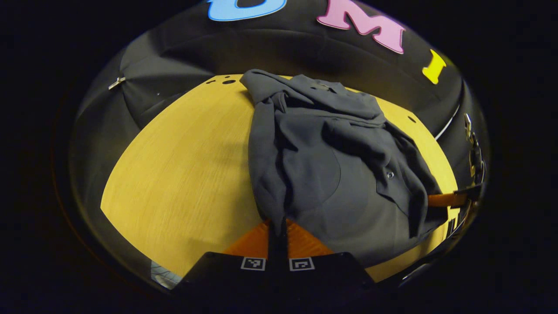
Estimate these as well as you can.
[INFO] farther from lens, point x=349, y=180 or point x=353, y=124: Point x=353, y=124
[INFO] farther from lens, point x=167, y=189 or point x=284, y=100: Point x=284, y=100
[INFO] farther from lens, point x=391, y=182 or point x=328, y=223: Point x=391, y=182
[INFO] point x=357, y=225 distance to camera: 13.2 cm
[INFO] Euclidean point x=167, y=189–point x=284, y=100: 28.4 cm
